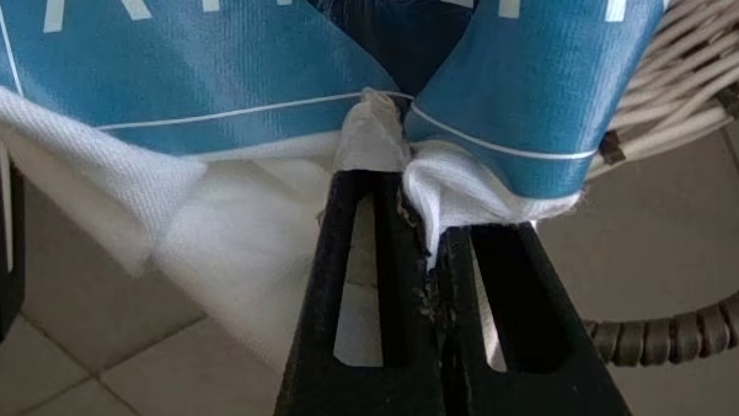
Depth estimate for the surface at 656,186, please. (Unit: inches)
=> Roughly 25.4 inches
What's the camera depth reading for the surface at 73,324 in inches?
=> Roughly 26.3 inches
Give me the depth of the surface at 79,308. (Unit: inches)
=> Roughly 25.8 inches
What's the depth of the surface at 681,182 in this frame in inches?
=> Roughly 25.4 inches
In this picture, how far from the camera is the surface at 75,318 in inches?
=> Roughly 26.1 inches
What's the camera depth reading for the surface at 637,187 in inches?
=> Roughly 25.4 inches
